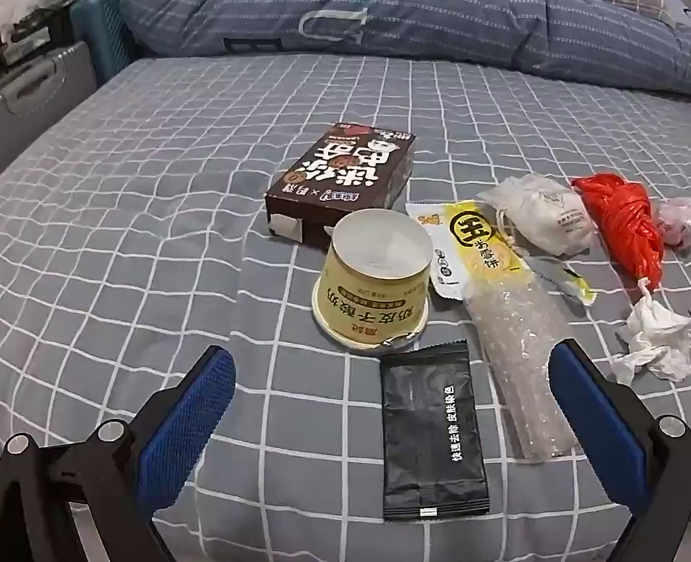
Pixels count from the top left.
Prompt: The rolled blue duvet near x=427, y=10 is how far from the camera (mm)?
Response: about 635 mm

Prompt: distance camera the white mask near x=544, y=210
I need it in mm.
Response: about 304 mm

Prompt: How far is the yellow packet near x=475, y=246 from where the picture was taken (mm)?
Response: about 328 mm

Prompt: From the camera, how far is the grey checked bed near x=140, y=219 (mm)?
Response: about 373 mm

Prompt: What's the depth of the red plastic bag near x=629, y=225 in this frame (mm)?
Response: about 285 mm

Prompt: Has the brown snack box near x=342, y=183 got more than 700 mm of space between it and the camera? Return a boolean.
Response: false

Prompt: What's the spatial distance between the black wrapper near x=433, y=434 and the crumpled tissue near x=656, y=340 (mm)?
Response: about 173 mm

